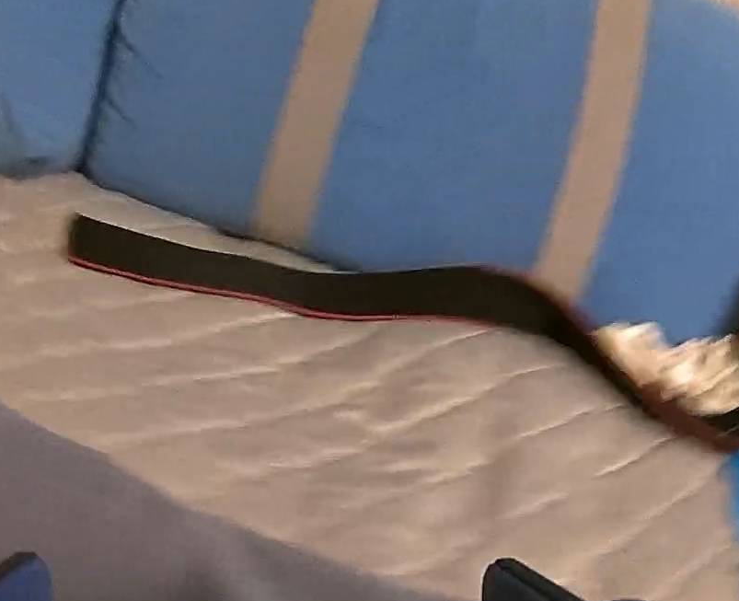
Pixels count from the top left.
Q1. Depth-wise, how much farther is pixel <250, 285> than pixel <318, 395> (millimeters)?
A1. 71 millimetres

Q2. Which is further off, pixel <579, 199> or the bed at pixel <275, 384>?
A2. pixel <579, 199>

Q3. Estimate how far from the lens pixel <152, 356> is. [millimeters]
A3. 411 millimetres

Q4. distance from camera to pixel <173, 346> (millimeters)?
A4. 430 millimetres

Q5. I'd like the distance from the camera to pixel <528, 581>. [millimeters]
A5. 117 millimetres

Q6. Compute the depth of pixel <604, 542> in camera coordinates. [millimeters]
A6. 367 millimetres

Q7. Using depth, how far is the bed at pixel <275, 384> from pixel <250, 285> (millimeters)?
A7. 98 millimetres

